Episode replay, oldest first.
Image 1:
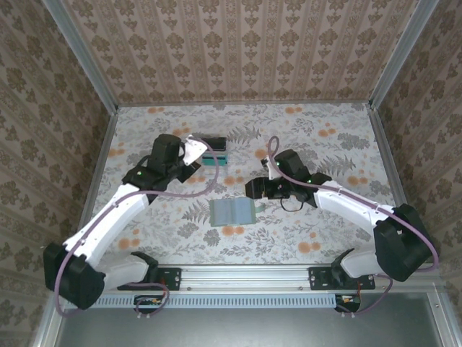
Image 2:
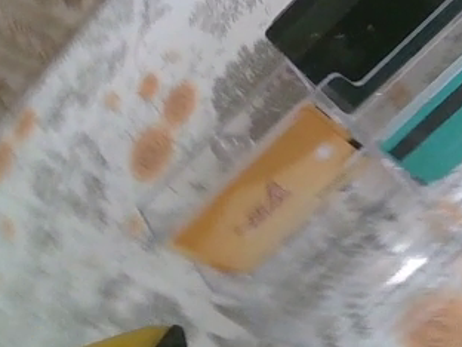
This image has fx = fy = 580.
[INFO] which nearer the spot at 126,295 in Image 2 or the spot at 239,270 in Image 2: the spot at 239,270 in Image 2
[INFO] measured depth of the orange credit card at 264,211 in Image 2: 0.271 m
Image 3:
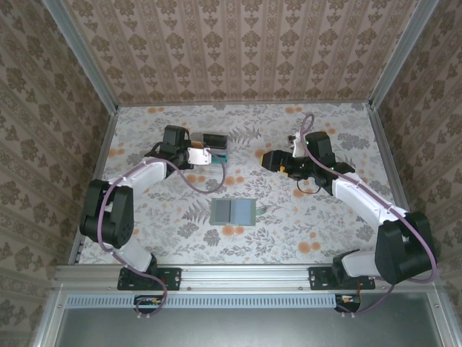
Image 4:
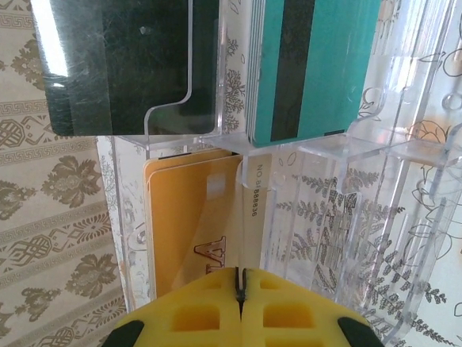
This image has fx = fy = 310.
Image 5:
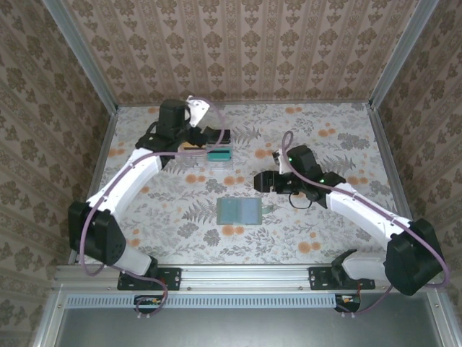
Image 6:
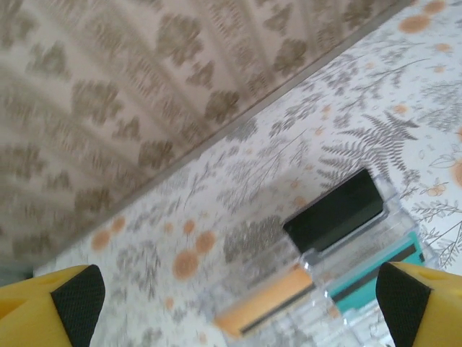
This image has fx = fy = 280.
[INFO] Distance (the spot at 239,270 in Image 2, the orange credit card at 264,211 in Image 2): 0.039 m
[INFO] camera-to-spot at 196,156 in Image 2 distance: 0.405 m
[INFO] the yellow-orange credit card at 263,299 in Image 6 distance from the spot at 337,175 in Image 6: 0.191 m
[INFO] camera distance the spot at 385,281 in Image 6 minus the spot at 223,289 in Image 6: -0.265 m
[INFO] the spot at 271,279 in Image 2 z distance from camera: 0.346 m
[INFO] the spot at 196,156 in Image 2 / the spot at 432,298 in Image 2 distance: 0.189 m
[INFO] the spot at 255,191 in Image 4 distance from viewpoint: 0.124 m
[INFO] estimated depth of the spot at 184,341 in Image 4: 0.059 m
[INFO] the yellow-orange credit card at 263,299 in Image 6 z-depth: 0.254 m
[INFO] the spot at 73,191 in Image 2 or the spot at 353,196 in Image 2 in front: the spot at 353,196 in Image 2
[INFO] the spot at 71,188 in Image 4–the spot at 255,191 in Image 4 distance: 0.349 m
